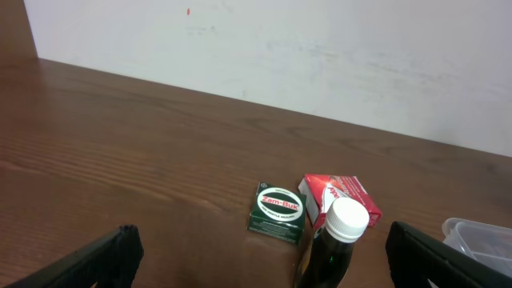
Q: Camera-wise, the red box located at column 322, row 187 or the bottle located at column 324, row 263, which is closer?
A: The bottle.
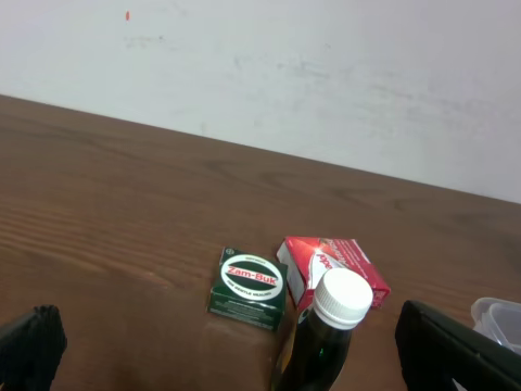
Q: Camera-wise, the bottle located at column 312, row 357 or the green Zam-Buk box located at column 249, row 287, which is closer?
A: The bottle.
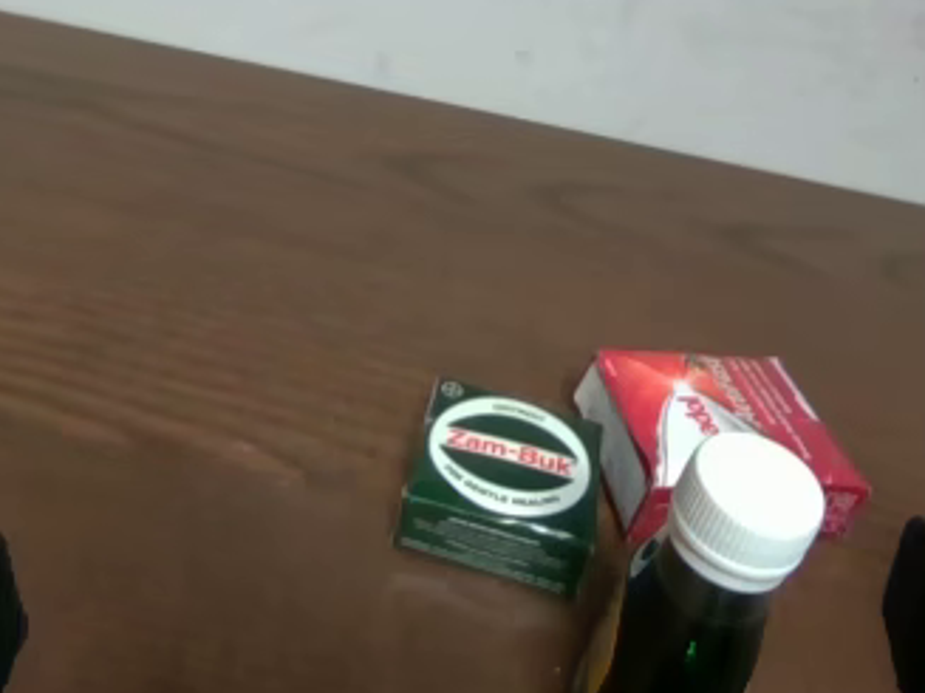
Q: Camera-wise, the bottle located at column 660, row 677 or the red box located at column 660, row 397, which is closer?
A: The bottle.
